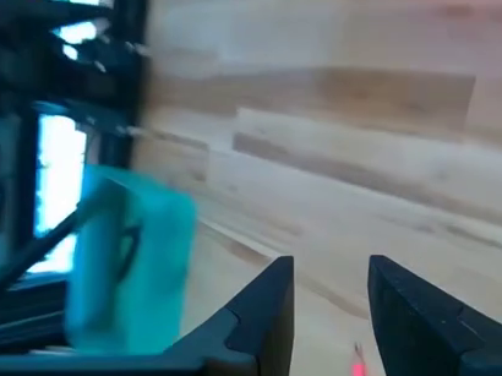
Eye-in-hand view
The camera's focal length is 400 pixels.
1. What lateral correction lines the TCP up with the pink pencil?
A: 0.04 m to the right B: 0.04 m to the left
A
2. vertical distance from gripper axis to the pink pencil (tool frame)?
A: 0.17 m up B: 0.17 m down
B
